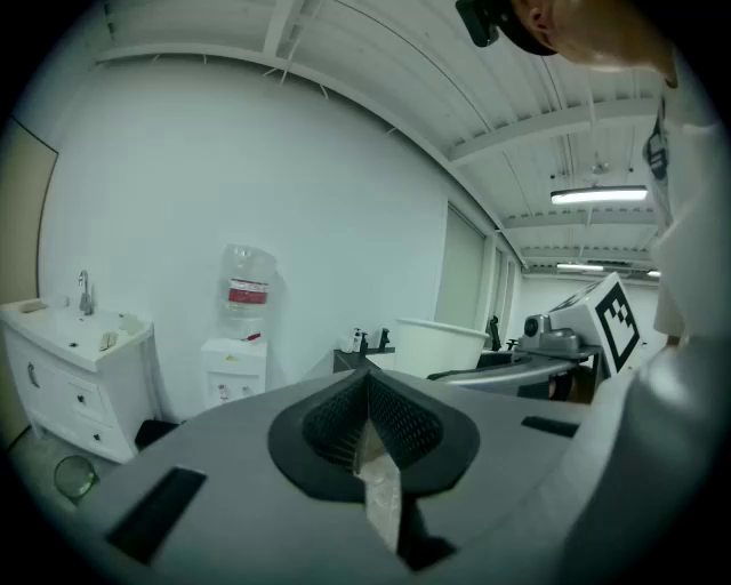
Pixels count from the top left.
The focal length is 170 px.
How far into the scene is the spot at pixel <351, 161>, counting from the camera? Answer: 1.155 m
How far into the scene is the spot at pixel <459, 246>, counting from the camera? Answer: 2.341 m
How far into the scene is the spot at pixel <458, 298>, counting from the camera? Answer: 2.412 m
How far into the scene is the spot at pixel <297, 323>, counting from the camera? Answer: 1.048 m
How far into the scene is the spot at pixel <319, 269>, counting from the camera? Answer: 1.103 m
How far into the scene is the spot at pixel <374, 222>, counting from the camera? Answer: 1.305 m
What's the length of the vector from the spot at pixel <458, 298> to the spot at pixel <374, 222>? Answer: 1.848 m
the depth at the spot at pixel <243, 154>? Answer: 0.764 m
